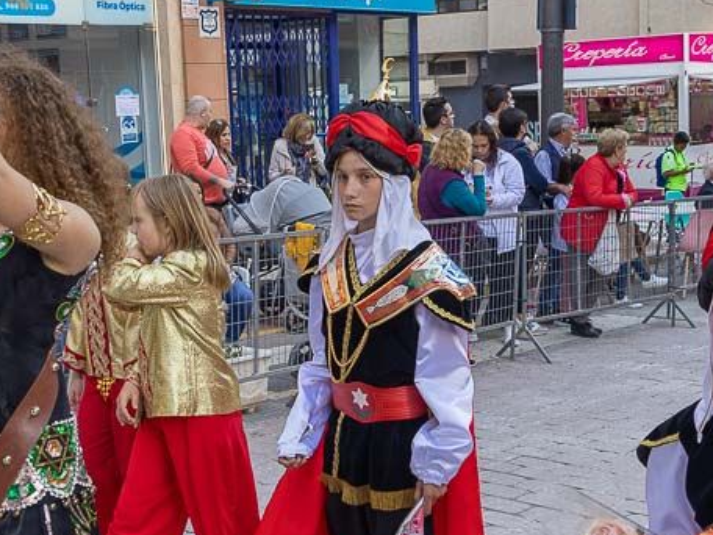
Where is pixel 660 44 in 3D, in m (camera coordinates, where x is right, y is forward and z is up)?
(5.37, 21.13, 3.92)

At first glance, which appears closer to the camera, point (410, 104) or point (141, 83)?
point (141, 83)

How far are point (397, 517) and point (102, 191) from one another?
56.1 inches

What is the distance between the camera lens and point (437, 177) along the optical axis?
8972mm

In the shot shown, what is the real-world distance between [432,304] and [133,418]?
1.55 m

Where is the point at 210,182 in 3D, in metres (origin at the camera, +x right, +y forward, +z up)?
(-1.26, 10.48, 0.73)

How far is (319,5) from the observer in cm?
1595

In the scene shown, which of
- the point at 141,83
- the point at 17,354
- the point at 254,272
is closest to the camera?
the point at 17,354

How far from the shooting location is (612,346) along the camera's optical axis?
10.2 metres

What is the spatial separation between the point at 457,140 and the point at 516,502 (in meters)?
3.68

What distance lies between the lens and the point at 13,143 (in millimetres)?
2825

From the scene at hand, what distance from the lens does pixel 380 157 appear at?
373 centimetres

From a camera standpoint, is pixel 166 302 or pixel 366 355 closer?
pixel 366 355

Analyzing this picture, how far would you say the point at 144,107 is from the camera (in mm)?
14770

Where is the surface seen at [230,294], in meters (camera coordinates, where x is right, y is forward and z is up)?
(-0.82, 7.89, -0.18)

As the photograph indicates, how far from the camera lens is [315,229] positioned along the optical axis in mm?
8367

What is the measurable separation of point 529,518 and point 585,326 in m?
4.96

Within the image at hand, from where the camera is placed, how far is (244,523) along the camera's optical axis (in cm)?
457

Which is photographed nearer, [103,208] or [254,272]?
[103,208]

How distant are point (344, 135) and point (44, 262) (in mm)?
1294

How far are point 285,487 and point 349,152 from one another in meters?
1.13

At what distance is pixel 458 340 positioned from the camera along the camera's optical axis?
3.63 metres

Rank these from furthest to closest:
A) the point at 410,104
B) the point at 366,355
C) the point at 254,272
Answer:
1. the point at 410,104
2. the point at 254,272
3. the point at 366,355
